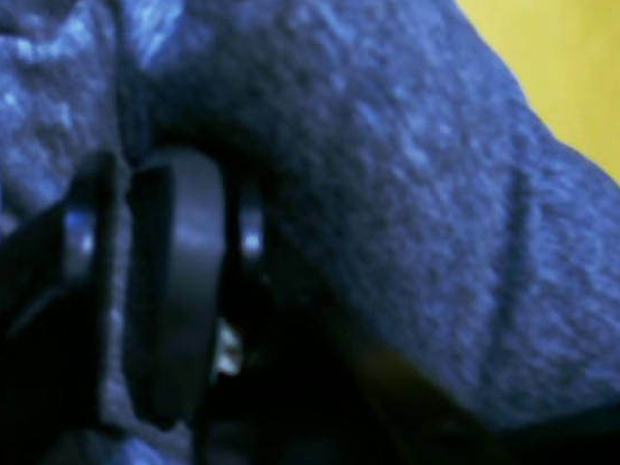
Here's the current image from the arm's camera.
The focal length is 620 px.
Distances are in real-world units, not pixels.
Q1. distance the spot at (432, 440) and the spot at (311, 299)
Roughly is fine.
A1. 3 centimeters.

Q2. I'm wondering how far the spot at (187, 381) is from the spot at (247, 274). Roughly is fine.
A2. 2 centimeters.

Q3. Quick one: depth of the spot at (187, 381)? Roughly is fine.
A3. 10 centimeters.

Q4. What is the distance between the camera and the spot at (311, 299)? Roughly is fine.
A4. 9 centimeters.

